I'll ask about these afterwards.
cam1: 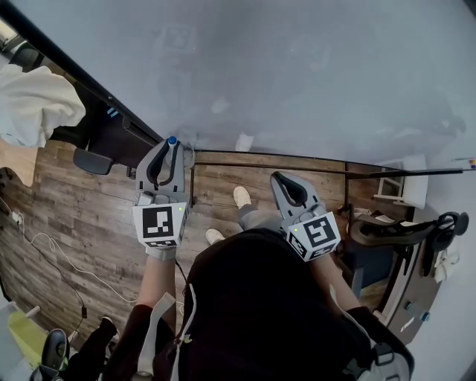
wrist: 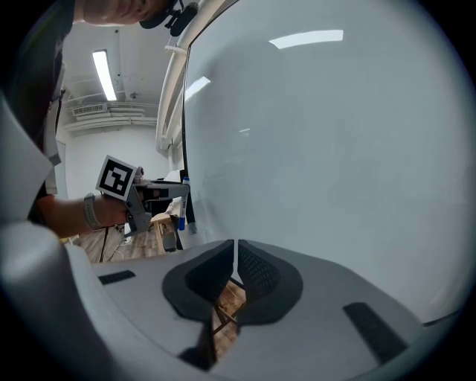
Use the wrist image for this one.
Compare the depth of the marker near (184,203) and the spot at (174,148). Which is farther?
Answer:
the spot at (174,148)
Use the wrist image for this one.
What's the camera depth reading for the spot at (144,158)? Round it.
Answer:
approx. 240 cm
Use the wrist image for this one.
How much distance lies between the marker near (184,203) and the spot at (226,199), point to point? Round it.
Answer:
approx. 12 cm
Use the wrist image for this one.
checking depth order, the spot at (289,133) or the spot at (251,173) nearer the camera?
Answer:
the spot at (289,133)
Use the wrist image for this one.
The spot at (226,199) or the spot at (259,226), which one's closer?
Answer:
the spot at (259,226)
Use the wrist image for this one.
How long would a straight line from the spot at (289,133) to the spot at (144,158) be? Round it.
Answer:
approx. 343 cm
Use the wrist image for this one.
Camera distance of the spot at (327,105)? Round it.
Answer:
approx. 9 cm
